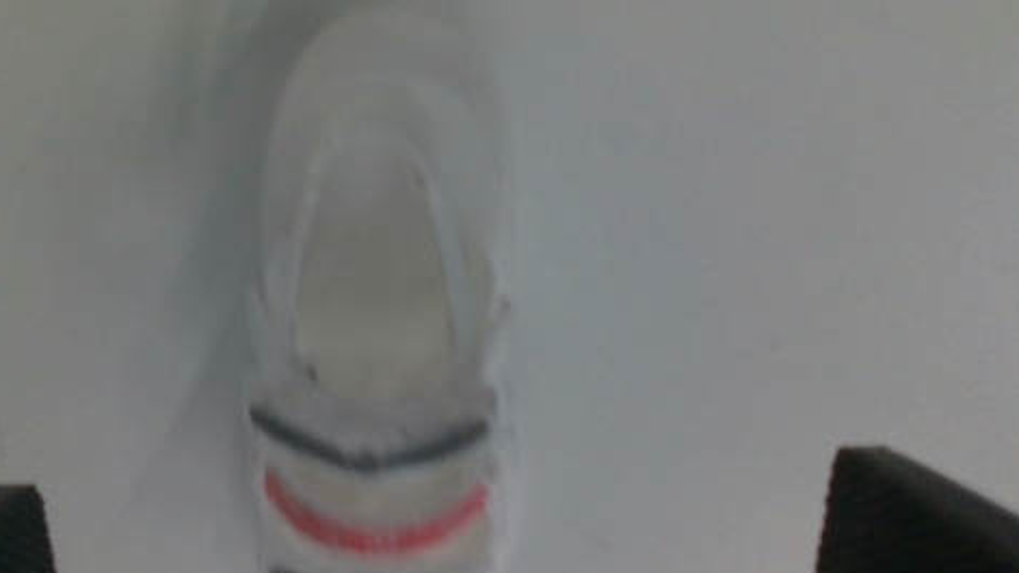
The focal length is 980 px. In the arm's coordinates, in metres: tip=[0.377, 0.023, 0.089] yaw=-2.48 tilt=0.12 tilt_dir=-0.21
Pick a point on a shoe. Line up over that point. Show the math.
Shoe: at (381, 433)
Spot straight below the gripper: (445, 338)
Gap right in the image ≈ -0.011 m
Gap up in the image ≈ -0.012 m
Image right, in the arm's axes = (cos(yaw), sin(yaw)) = (cos(-2.48), sin(-2.48)) = (-0.789, -0.614)
Image up, in the arm's axes = (-sin(yaw), cos(yaw)) = (0.614, -0.789)
Move = gap right * image right + gap up * image up = -0.011 * (-0.789, -0.614) + (-0.012) * (0.614, -0.789) = (0.001, 0.016) m
Target = tip + move = (0.377, 0.023) + (0.001, 0.016) = (0.378, 0.039) m
Distance to move = sqrt(0.001^2 + 0.016^2) = 0.016 m
Lined up before moving (within 0.02 m)? 0.016 < 0.02, so yes
